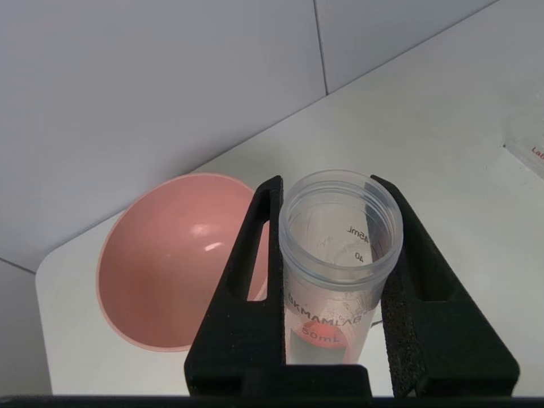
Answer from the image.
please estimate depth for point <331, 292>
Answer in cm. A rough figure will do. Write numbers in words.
Nine centimetres

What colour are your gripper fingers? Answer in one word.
Black

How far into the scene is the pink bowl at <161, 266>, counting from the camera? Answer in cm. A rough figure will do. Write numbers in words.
Thirty-five centimetres

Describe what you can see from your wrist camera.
A black two-fingered gripper is holding a clear, open plastic tube with printed markings over a white surface. A rounded bowl sits to the left, and pale panels stand behind the surface. Part of a clear object with red print is visible at the right edge.

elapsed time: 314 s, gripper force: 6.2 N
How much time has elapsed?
The elapsed time is 314 s.

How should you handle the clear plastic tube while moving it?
Keep it upright with a gentle, steady grip, because its top is open and the plastic could be squeezed.

